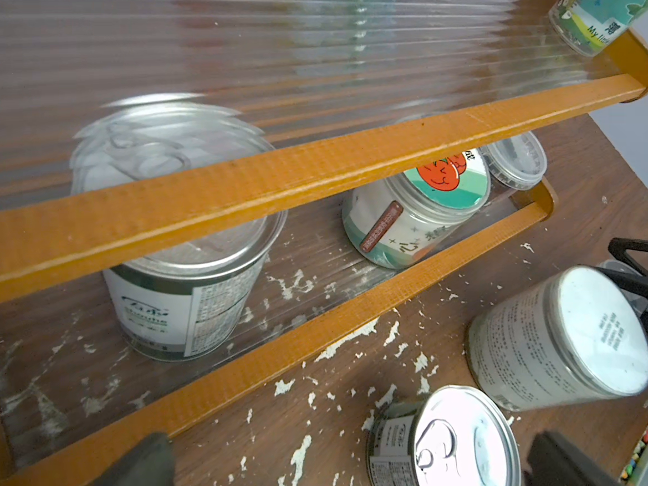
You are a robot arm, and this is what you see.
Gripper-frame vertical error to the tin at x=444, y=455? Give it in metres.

Move 0.11 m down.

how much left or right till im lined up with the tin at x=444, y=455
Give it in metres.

Should be 0.06 m right.

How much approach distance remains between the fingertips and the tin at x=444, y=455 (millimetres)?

76 mm ahead.

